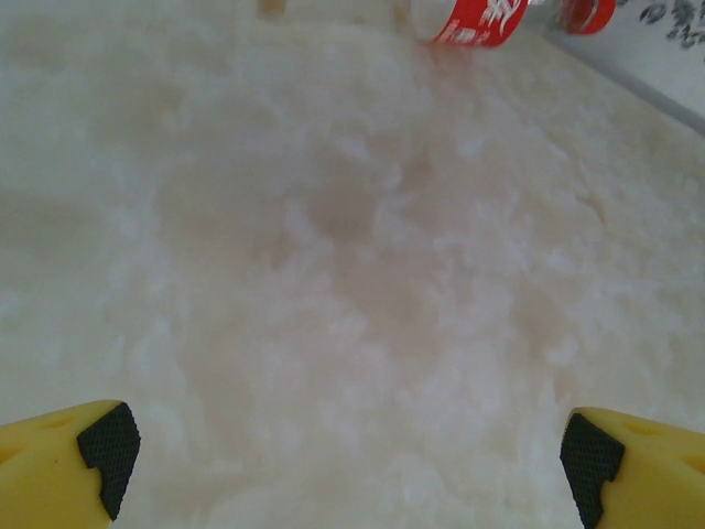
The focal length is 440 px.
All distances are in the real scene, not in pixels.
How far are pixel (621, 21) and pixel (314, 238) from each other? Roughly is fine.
Around 276 mm.
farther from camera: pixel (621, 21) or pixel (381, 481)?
Pixel (621, 21).
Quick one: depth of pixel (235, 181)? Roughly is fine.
Around 223 mm.
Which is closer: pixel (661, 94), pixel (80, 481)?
Pixel (80, 481).
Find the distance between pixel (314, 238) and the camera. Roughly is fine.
Around 228 mm.
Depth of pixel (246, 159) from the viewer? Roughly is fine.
Around 228 mm.
